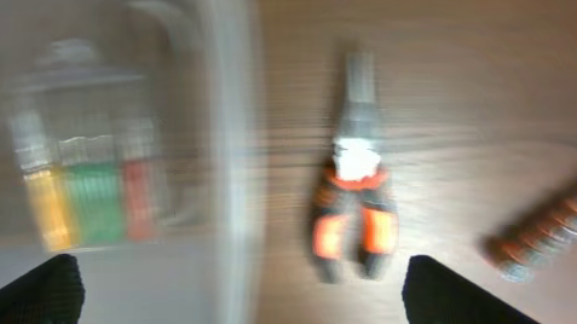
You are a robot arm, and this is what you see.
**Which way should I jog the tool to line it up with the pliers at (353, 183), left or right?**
right

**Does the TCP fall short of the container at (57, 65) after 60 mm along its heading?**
yep

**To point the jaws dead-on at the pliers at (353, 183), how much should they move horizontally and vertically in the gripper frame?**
72 mm right; 65 mm down

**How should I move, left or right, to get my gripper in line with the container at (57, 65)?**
left

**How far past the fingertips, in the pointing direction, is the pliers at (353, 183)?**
146 mm

